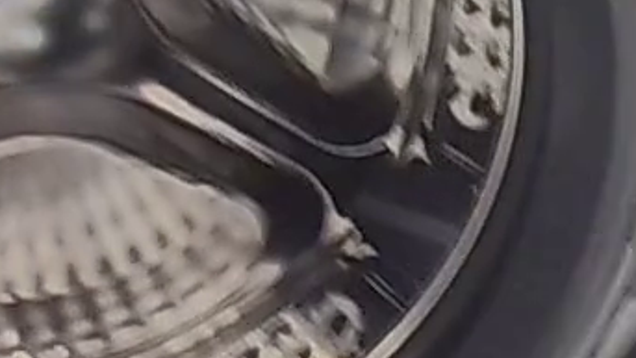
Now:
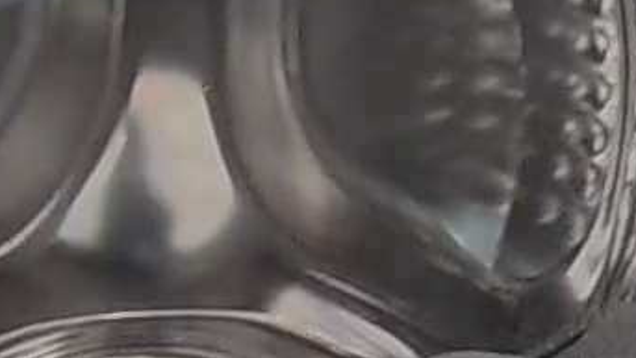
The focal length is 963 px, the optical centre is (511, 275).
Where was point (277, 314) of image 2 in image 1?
[154, 96]
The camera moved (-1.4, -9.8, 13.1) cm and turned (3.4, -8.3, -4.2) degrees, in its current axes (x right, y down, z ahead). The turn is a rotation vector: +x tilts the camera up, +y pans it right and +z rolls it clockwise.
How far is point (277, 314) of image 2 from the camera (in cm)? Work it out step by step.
Same point in image 1: (154, 96)
Lens distortion: too large to triangulate
Estimated depth ≈ 42.7 cm
